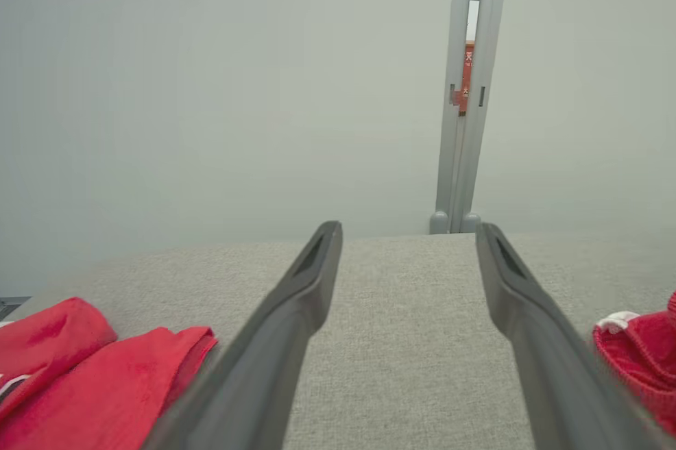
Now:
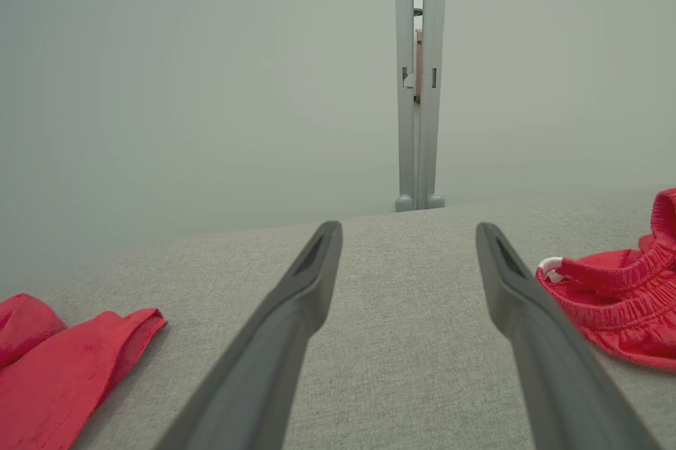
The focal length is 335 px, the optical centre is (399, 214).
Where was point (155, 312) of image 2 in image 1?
[208, 331]
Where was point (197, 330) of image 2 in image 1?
hidden
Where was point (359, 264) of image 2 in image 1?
[407, 293]
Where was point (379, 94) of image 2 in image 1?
[424, 109]
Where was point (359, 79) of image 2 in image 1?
[406, 93]
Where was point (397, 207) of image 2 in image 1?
[431, 224]
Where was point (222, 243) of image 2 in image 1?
[267, 256]
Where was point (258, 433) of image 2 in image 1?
on the gripper
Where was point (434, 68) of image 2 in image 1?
[482, 87]
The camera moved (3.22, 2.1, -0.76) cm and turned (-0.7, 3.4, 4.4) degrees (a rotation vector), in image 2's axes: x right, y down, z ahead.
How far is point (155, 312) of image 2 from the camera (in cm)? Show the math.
Match in image 1: (208, 331)
Lens distortion: small
Corrected for the turn = (208, 331) rotated by (0.7, -3.4, -4.4) degrees = (192, 346)
Parallax in x = 192 - 155 = 37 px
Pixels from centre = 192 - 399 = -207 px
Depth = (focal length · move right - pixels from centre · move ahead) / parallax = (335 · 3.22 - (-207) · (-0.76)) / 37 = (1078.7 - 157.32) / 37 = 921.38 / 37 = 24.9 cm
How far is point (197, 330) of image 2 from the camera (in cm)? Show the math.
Match in image 1: hidden, so can't triangulate
Depth by eye ≈ 24.7 cm
